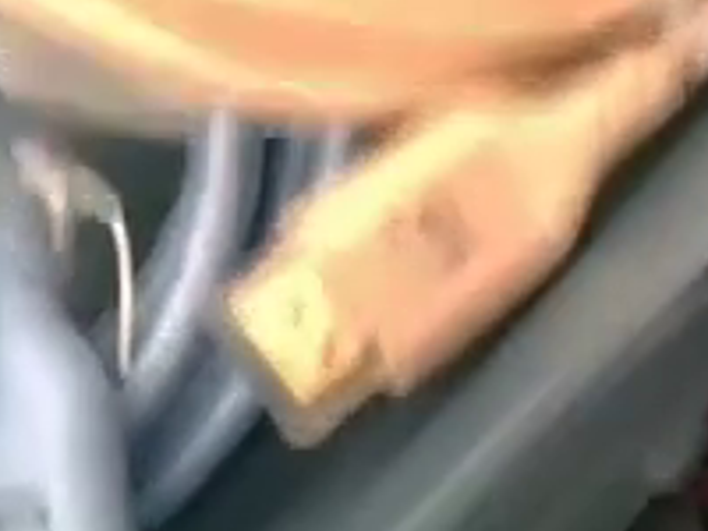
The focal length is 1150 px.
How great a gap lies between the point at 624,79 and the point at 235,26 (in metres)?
0.049

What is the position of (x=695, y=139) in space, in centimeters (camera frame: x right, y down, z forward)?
(4.7, -1.7, 15.2)

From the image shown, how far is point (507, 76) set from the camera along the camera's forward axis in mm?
141

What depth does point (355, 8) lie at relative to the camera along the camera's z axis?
0.433ft

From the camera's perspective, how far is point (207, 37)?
0.131 meters

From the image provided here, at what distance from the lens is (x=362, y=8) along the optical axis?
0.433ft

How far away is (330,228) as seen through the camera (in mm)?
129

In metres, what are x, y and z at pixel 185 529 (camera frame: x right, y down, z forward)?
(-0.023, 0.038, 0.170)

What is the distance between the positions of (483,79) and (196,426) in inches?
2.47

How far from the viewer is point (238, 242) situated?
16.0 centimetres

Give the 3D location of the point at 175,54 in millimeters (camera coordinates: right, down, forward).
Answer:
(-18, -22, 130)

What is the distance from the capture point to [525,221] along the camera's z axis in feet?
0.448

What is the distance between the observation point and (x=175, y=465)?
0.165m

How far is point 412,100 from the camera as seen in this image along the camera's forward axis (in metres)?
0.138
